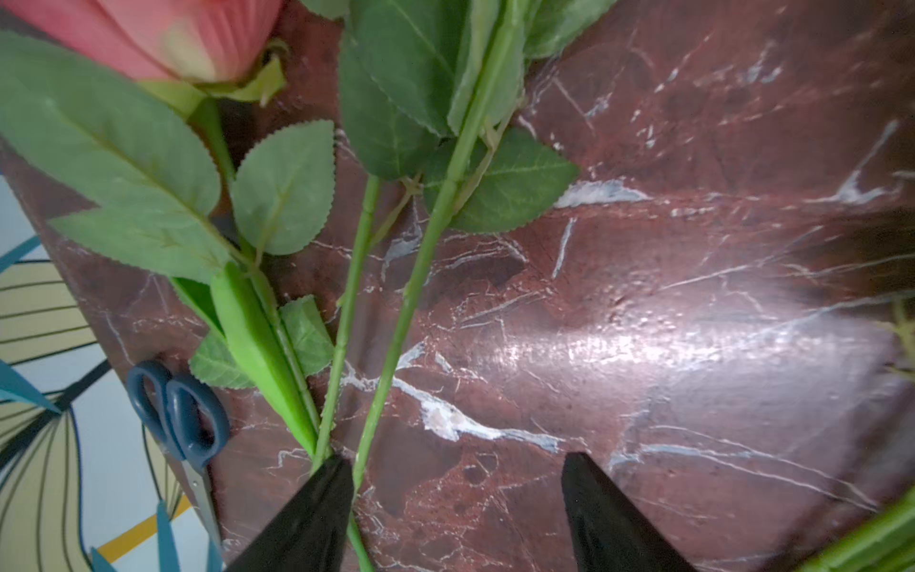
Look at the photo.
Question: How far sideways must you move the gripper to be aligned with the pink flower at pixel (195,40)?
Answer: 72mm left, approximately.

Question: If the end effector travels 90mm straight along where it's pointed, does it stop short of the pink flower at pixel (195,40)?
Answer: No

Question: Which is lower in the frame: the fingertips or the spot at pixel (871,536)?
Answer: In the frame, the spot at pixel (871,536) appears lower than the fingertips.

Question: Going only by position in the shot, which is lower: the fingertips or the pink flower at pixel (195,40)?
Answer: The fingertips are lower in the shot.

